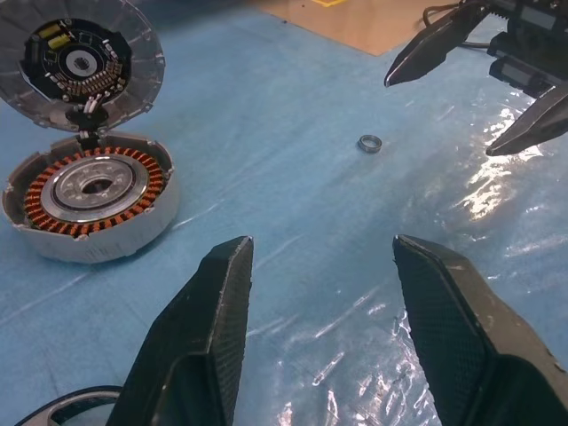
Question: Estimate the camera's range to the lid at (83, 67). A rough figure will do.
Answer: 8in

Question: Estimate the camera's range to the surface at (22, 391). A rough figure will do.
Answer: 6in

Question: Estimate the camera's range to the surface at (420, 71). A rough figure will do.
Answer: 9in

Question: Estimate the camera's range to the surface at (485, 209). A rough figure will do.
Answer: 10in

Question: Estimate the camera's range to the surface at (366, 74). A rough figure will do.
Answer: 16in

